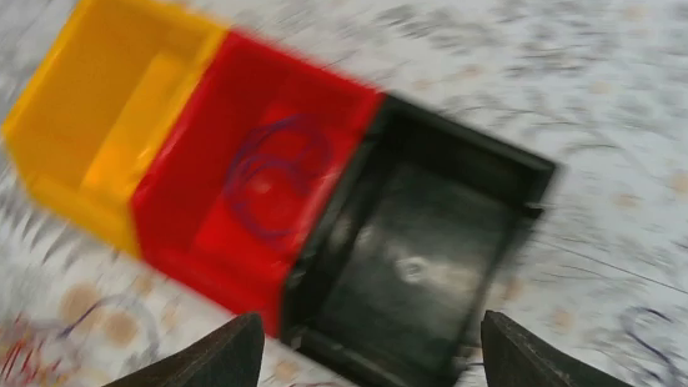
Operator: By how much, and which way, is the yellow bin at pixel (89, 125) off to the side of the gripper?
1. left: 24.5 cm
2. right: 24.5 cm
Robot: 1
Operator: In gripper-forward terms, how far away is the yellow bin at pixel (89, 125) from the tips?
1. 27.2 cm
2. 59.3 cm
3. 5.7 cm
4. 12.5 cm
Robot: 1
